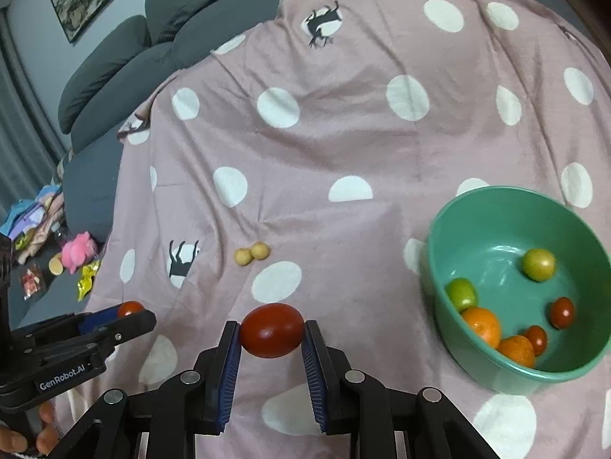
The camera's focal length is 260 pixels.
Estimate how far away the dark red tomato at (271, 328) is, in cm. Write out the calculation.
Real span ≈ 2.5 cm
Opposite edges: (271, 303), (271, 358)
Apparent span = 358 − 303 = 55 px
Distance from the camera = focal length × real span / apparent span = 260 × 2.5 / 55 = 11.8 cm
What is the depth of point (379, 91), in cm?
29.6
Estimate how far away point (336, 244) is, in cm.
33.9
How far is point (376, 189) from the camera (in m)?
0.371
